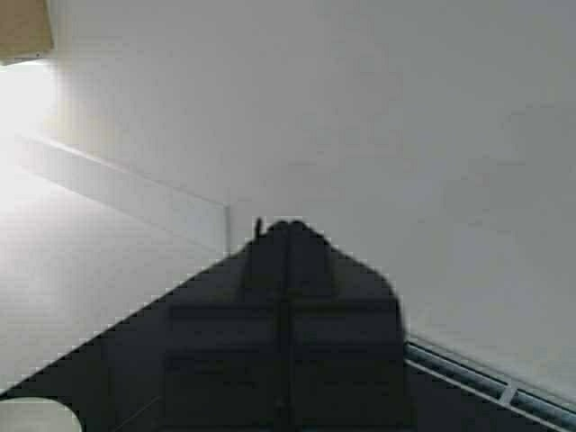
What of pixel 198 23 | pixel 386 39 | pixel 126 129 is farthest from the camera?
pixel 126 129

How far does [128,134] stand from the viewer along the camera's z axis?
1122 mm

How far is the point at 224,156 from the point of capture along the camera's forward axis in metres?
0.990

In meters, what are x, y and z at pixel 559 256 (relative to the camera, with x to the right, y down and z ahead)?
(0.305, 0.069, 0.716)

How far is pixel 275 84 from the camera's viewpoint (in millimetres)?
878

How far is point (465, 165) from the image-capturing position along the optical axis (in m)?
0.747

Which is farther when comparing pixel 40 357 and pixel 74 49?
pixel 74 49

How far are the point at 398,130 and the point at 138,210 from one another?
2.054 ft

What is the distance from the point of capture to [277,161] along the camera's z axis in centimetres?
92.6

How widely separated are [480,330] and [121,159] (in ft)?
2.482

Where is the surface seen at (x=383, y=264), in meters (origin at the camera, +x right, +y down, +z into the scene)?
(0.106, 0.094, 0.873)

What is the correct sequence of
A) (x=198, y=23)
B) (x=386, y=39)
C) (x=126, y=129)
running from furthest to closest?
1. (x=126, y=129)
2. (x=198, y=23)
3. (x=386, y=39)

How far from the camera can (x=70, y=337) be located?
0.845 m

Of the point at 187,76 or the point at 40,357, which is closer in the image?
the point at 40,357

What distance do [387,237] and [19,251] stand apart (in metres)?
0.682

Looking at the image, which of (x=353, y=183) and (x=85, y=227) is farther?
(x=85, y=227)

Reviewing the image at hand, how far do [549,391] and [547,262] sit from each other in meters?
0.189

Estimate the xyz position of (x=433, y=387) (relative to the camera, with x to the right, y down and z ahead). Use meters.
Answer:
(0.162, 0.251, 0.779)

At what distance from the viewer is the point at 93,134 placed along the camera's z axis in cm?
118.8

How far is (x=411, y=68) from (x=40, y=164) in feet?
3.186

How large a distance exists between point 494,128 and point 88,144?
2.802 feet

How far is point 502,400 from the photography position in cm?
76.5

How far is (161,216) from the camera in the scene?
3.746 ft
